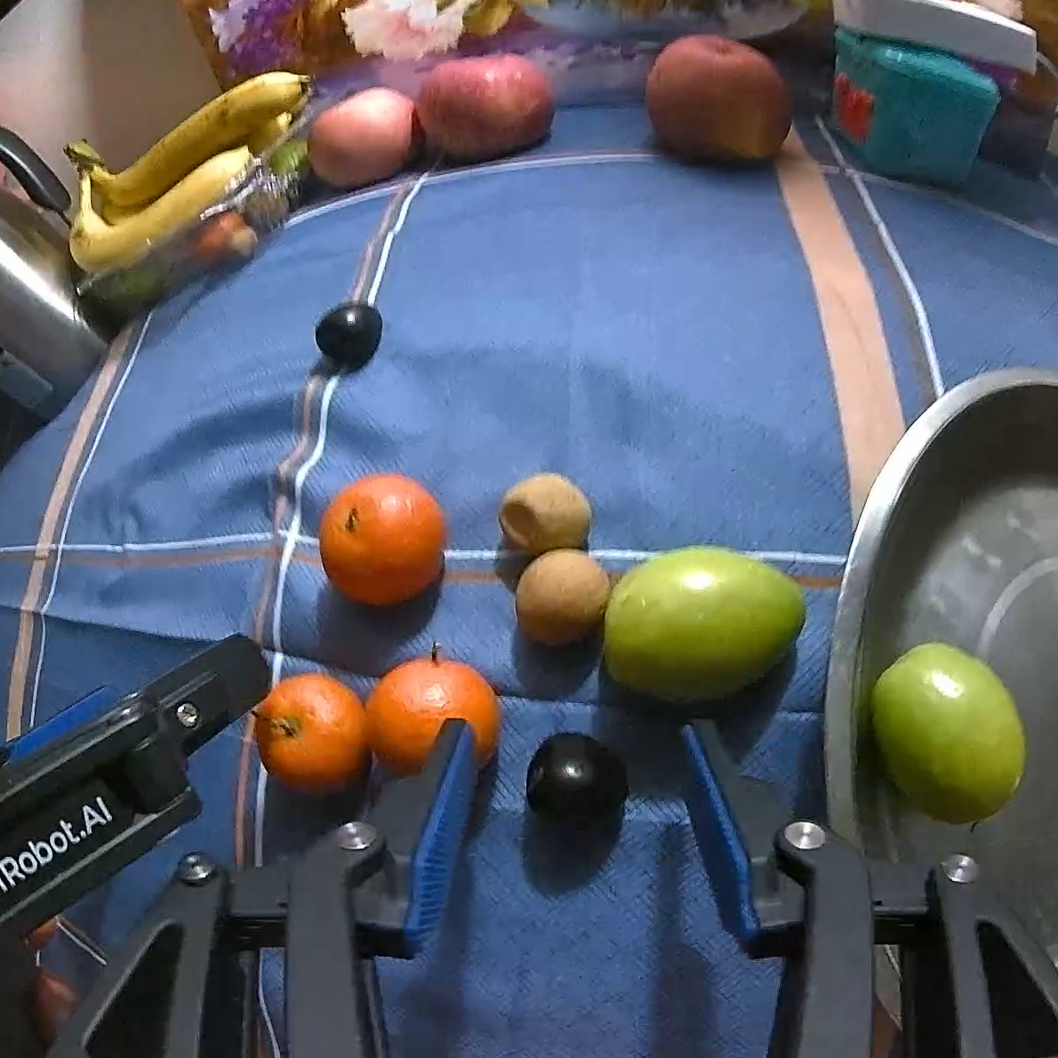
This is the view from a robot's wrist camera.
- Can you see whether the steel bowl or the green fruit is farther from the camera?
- the steel bowl
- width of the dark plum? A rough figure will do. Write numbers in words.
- twenty-six millimetres
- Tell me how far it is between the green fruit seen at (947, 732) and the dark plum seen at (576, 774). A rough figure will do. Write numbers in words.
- ninety-three millimetres
